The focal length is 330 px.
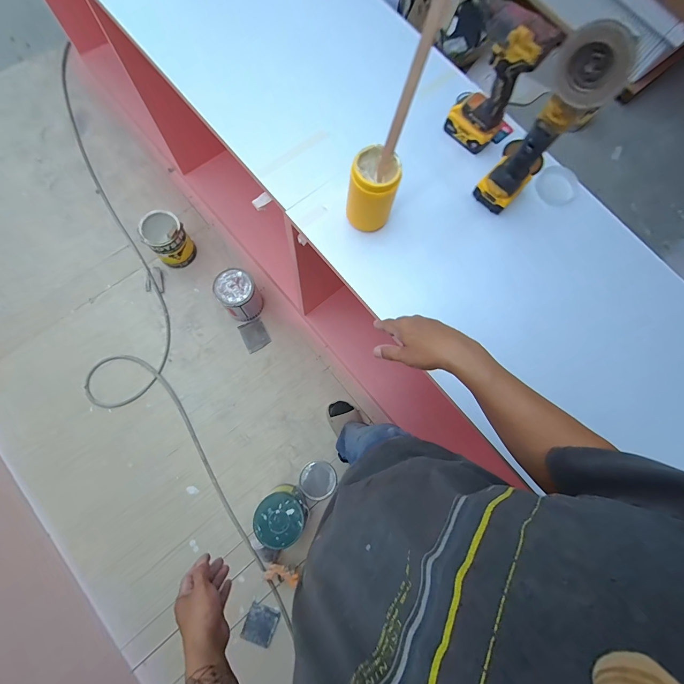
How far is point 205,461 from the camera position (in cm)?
131.0

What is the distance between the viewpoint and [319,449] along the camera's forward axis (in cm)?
137.1

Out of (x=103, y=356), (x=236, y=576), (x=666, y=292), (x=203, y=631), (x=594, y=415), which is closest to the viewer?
(x=203, y=631)

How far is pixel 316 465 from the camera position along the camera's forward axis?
4.464ft

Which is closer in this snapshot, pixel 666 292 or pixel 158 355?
pixel 666 292

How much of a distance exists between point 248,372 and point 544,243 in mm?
1152

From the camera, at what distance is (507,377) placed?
425mm

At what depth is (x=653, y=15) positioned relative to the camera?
149.4 centimetres

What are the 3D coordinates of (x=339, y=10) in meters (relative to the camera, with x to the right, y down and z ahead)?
(-0.007, -0.903, 0.888)

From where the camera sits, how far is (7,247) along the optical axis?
1.465m

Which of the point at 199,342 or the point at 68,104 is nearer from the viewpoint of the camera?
the point at 199,342

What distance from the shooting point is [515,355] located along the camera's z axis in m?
1.012

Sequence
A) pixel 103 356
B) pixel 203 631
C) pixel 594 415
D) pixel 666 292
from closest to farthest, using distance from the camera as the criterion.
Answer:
pixel 203 631 → pixel 666 292 → pixel 594 415 → pixel 103 356

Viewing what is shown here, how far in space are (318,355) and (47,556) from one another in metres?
1.223

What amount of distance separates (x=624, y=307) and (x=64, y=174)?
2249 millimetres

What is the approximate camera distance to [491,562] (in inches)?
8.58

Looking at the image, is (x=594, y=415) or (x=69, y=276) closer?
(x=594, y=415)

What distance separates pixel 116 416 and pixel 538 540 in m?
1.529

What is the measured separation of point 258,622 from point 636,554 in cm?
141.4

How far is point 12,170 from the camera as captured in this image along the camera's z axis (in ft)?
4.964

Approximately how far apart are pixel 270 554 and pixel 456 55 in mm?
2528

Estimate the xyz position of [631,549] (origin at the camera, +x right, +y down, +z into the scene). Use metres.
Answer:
(0.167, 0.120, 0.188)

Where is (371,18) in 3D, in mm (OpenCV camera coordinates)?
(78, -852, 857)
